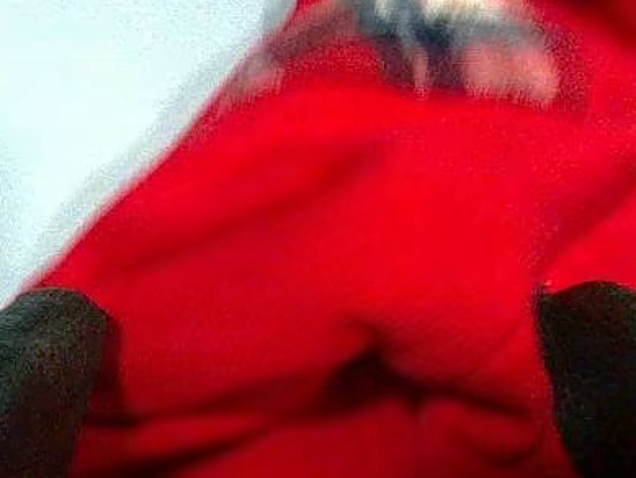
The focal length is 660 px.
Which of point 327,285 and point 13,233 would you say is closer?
point 327,285

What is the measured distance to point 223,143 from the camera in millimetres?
121

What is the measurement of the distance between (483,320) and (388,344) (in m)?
0.013

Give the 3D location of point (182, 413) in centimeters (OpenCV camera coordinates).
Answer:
(-2.1, 2.7, 9.8)

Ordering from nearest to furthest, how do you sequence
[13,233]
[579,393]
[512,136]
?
[579,393] → [512,136] → [13,233]

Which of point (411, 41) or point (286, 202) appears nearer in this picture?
point (286, 202)

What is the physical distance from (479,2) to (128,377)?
0.137 meters

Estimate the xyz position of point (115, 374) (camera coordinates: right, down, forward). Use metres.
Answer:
(-0.031, 0.021, 0.098)

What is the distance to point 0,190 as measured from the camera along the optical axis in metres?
0.164

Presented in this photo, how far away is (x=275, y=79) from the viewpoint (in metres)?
0.139

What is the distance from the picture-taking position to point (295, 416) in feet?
0.334

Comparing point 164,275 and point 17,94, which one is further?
point 17,94

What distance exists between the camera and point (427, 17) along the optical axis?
0.550ft

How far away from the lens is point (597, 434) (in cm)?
8.6

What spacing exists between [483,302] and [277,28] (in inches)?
7.32

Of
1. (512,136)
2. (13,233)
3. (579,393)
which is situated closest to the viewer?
(579,393)

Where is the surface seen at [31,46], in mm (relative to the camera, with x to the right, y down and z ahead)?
(-93, -62, 207)

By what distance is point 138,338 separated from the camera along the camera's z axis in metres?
0.098

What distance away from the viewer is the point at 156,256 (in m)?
0.108

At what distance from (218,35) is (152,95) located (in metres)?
0.046

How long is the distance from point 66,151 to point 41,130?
0.038ft

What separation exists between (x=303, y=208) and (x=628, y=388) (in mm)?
49

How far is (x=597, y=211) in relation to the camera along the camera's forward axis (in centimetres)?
12.7
